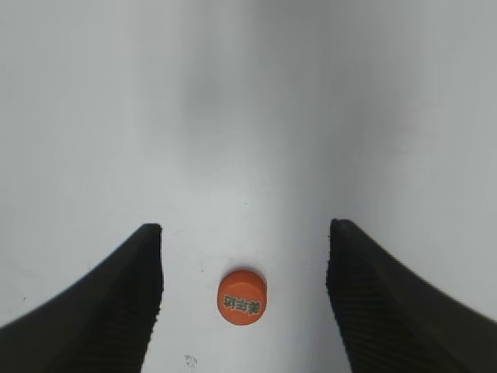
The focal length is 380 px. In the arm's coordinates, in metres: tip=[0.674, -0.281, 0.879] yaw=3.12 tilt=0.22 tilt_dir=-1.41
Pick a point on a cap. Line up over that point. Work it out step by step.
Cap: at (242, 296)
Going straight down, the gripper lands at: (250, 183)
Error right in the picture ≈ -0.004 m
Error up in the picture ≈ -0.063 m
Picture right, in the arm's axes = (cos(yaw), sin(yaw)) = (cos(3.12), sin(3.12)) = (-1.000, 0.022)
Picture up, in the arm's axes = (-sin(yaw), cos(yaw)) = (-0.022, -1.000)
Move = error right · picture right + error up · picture up = -0.004 · (-1.000, 0.022) + (-0.063) · (-0.022, -1.000) = (0.005, 0.063) m
Target = tip + move = (0.674, -0.281) + (0.005, 0.063) = (0.679, -0.218) m
Distance to move = √(0.005² + 0.063²) = 0.063 m
Lined up before moving (within 0.02 m)? 0.063 ≥ 0.02, so no
